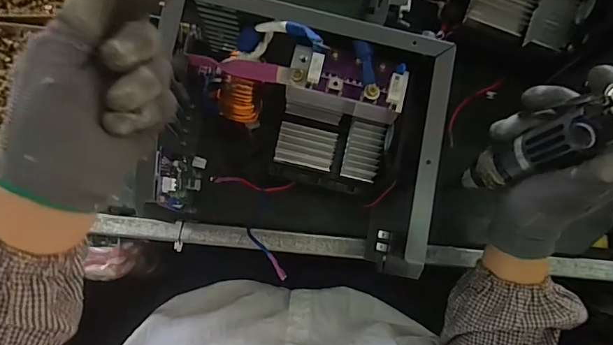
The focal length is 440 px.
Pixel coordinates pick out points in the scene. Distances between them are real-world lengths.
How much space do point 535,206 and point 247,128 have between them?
0.277 m

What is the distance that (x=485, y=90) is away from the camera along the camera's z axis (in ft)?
1.635

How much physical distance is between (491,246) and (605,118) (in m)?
0.145

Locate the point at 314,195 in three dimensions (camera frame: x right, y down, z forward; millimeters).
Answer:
(9, 25, 460)

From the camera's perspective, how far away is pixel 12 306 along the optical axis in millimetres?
270

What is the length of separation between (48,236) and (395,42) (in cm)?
29.0

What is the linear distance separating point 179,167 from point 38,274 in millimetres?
151

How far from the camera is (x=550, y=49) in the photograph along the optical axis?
45.4 centimetres

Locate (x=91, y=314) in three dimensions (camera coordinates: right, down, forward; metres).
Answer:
(-0.280, 0.186, 0.557)

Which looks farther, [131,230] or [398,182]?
[131,230]

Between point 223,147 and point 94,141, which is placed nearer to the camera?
point 94,141

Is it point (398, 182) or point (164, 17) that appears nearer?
point (164, 17)

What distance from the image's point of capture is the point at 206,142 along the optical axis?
471mm

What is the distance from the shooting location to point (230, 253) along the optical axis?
635mm

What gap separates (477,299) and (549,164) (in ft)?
0.427

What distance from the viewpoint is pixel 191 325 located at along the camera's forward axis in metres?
0.444

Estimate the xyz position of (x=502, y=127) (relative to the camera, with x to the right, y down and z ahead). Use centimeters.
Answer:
(16.0, -3.6, 35.9)

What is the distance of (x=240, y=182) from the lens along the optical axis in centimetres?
46.6

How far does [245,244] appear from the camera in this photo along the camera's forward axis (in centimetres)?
46.8

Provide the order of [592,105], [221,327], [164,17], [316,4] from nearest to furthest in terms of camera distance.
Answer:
[592,105], [164,17], [221,327], [316,4]

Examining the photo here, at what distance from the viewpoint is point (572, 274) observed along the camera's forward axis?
47.1cm

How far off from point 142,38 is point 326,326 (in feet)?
1.092

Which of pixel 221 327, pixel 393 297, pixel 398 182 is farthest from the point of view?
pixel 393 297
